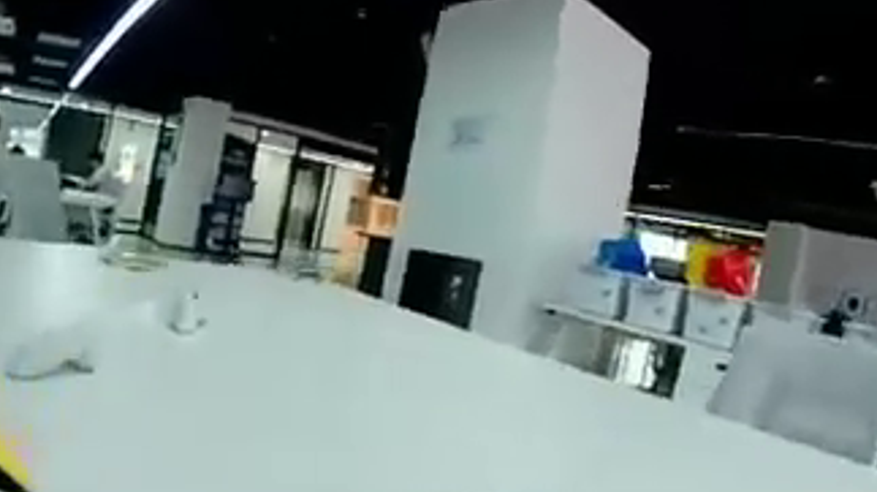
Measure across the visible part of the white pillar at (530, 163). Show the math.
Physical span ≈ 142.4 cm
Edges: (412, 141), (631, 183)
Span in the image = sqrt((631 - 412)^2 + (183 - 141)^2) = 223 px
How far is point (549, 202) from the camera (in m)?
2.961
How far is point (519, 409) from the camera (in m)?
0.806
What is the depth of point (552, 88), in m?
2.871
